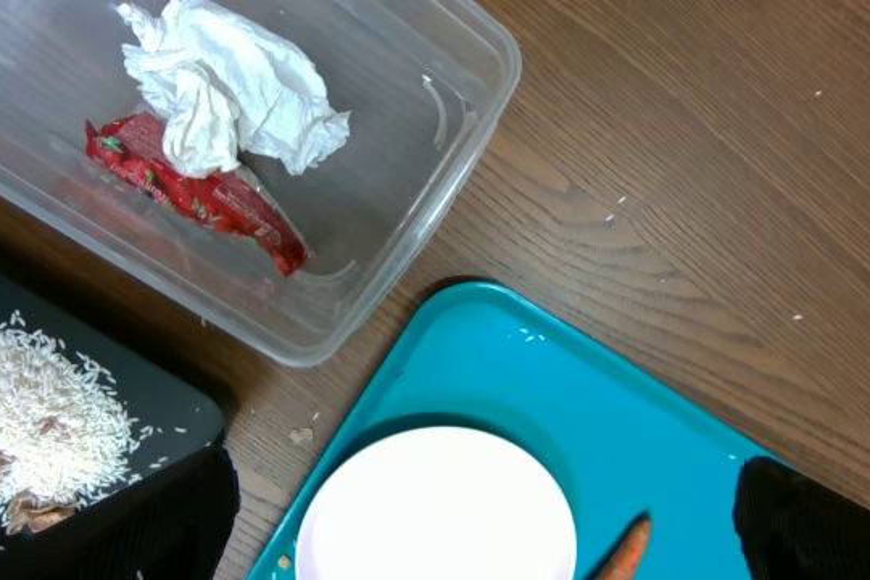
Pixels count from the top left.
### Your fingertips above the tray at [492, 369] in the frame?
no

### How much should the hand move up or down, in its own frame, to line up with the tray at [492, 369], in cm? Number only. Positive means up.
-13.4

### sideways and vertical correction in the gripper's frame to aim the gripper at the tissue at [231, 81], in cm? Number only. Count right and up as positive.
(-13.8, 5.1)

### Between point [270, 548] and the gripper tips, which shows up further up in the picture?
the gripper tips

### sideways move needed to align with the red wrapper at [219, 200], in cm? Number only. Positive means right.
-15.0

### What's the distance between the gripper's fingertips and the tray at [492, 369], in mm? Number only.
265

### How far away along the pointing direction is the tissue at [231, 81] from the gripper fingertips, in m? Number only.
0.230

